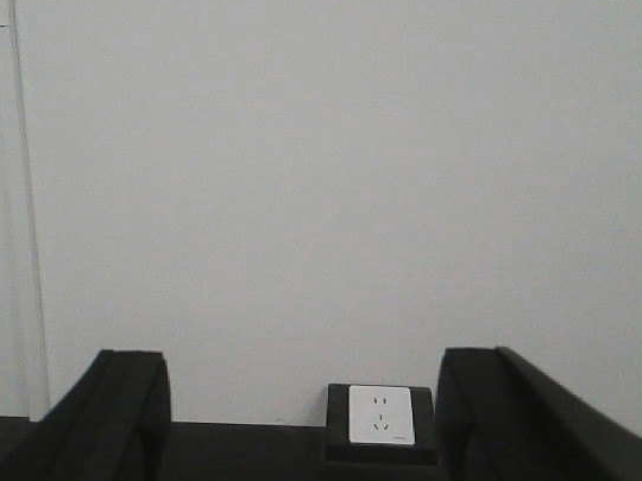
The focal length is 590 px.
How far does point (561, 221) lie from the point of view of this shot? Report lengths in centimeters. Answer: 79.3
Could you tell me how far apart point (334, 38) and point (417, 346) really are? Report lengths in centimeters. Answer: 43.5
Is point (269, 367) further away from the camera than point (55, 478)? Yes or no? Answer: yes
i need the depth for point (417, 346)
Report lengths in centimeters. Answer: 83.8
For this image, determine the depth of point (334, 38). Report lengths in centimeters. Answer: 75.9
